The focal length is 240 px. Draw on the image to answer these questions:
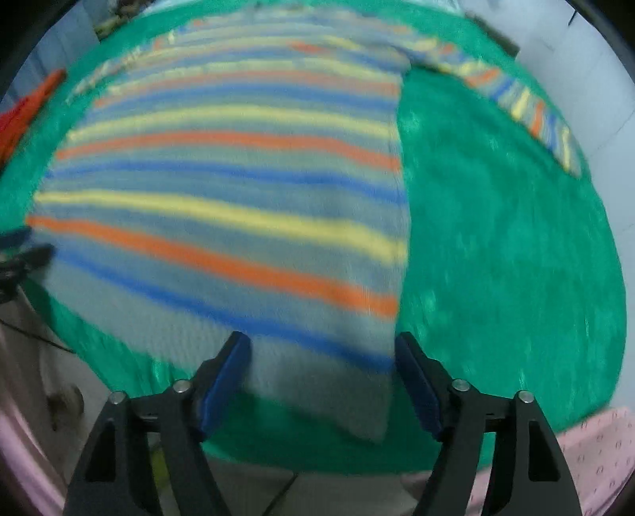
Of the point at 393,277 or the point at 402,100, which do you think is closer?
the point at 393,277

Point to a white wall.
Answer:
(576, 72)

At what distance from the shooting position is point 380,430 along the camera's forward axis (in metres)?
0.092

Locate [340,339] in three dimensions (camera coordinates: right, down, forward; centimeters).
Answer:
(0.8, 2.9, 10.1)

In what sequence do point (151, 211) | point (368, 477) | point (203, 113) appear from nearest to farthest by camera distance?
point (368, 477) → point (151, 211) → point (203, 113)

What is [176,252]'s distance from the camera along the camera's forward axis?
4.20 inches

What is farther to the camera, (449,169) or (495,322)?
(449,169)

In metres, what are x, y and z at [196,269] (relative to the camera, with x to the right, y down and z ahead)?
(-0.059, -0.001, 0.105)

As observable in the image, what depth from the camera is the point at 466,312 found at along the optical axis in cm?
10.6

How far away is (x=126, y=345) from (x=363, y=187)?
0.497 feet

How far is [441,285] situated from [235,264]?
98 mm

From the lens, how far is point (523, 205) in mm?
126

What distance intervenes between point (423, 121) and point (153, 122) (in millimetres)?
205

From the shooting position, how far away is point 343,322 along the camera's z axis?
103 millimetres

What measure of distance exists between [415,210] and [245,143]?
0.339 ft

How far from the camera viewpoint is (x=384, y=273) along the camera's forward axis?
109mm

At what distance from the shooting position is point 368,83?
14.6 cm

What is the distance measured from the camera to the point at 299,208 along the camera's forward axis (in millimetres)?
115
